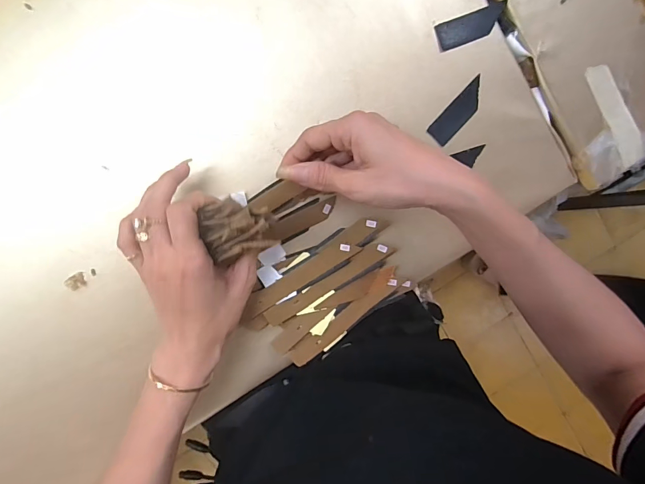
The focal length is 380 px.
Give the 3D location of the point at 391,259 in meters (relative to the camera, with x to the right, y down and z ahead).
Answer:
(0.065, 0.016, 0.361)

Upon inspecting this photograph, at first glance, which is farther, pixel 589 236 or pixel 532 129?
pixel 589 236

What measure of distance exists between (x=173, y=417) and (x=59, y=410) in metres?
0.133

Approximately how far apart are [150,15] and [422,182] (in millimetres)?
256

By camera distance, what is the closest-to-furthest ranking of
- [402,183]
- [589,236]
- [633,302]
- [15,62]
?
[402,183] < [15,62] < [633,302] < [589,236]

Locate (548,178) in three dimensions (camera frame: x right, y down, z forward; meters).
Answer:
(0.213, -0.061, 0.359)

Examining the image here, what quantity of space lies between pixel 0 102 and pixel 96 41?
0.089m

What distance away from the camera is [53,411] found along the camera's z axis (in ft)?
1.130

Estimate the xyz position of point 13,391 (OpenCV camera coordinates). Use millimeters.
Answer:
(-269, 130, 338)

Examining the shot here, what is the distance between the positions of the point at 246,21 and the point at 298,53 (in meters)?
0.049

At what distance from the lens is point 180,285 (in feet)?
0.881

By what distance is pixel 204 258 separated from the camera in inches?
10.54

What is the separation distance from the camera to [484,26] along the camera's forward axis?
1.083 feet

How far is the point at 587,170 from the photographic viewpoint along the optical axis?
14.16 inches

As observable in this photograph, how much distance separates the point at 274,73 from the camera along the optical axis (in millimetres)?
321

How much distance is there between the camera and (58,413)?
1.132ft

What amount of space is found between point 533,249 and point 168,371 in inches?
11.11

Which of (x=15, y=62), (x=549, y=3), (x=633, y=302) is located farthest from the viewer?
(x=633, y=302)

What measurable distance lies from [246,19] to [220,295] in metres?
0.226

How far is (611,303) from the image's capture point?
11.09 inches

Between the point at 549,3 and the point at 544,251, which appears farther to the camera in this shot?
the point at 549,3

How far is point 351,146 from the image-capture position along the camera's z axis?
10.52 inches

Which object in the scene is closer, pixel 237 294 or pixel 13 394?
pixel 237 294
